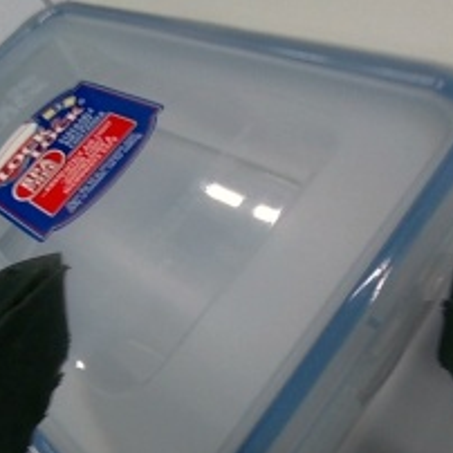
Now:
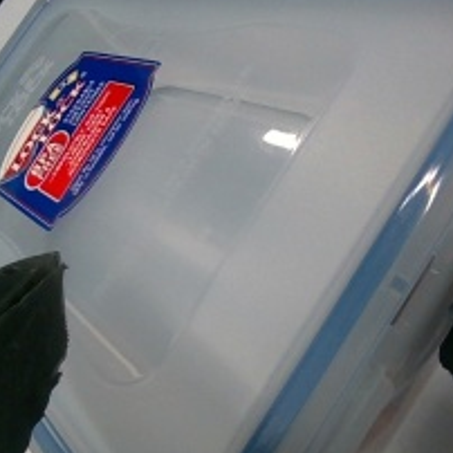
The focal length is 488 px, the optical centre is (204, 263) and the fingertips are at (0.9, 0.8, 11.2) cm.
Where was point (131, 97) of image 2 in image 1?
[133, 132]
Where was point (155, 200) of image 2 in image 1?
[155, 230]
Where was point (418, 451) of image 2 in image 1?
out of view
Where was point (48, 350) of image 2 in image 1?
[50, 351]
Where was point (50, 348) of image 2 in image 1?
[52, 349]
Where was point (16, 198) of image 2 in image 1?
[3, 207]
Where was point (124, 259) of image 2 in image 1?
[122, 279]
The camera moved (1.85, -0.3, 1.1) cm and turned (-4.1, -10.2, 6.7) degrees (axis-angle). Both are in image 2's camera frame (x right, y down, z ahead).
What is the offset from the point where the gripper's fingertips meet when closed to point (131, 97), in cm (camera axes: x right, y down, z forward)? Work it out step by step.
Same point in image 1: (133, 132)
Lens distortion: small
Corrected for the turn = (133, 132) rotated by (4.1, 10.2, -6.7) degrees = (203, 100)
Parallax in x = 203 - 131 = 72 px
Pixels from centre = 203 - 204 = -1 px
Depth = (focal length * move right - pixels from centre * move ahead) / parallax = (488 * 1.85 - (-1) * 1.1) / 72 = (902.8 - (-1.1)) / 72 = 903.9 / 72 = 12.6 cm
Right of the camera = (x - centre x) * depth / focal length = (131 - 204) * 12.6 / 488 = -1.9 cm
Down from the camera = (y - centre y) * depth / focal length = (97 - 263) * 12.6 / 488 = -4.3 cm
From the fingertips = (right, down, depth) - fingertips = (-1.9, -4.3, 12.6) - (0.9, 0.8, 11.2) = (-2.8, -5.1, 1.4) cm
Would closing now pinch that exact spot? no
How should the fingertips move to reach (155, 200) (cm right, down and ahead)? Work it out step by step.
Same point in image 1: (155, 230)
Lens distortion: small
Corrected for the turn = (155, 230) rotated by (4.1, 10.2, -6.7) degrees = (236, 196)
Parallax in x = 236 - 155 = 81 px
Pixels from centre = 236 - 204 = 32 px
Depth = (focal length * move right - pixels from centre * move ahead) / parallax = (488 * 1.85 - 32 * 1.1) / 81 = (902.8 - 35.2) / 81 = 867.6 / 81 = 10.7 cm
Right of the camera = (x - centre x) * depth / focal length = (155 - 204) * 10.7 / 488 = -1.1 cm
Down from the camera = (y - centre y) * depth / focal length = (200 - 263) * 10.7 / 488 = -1.4 cm
From the fingertips = (right, down, depth) - fingertips = (-1.1, -1.4, 10.7) - (0.9, 0.8, 11.2) = (-2.0, -2.2, -0.5) cm
Would closing now pinch that exact spot? no
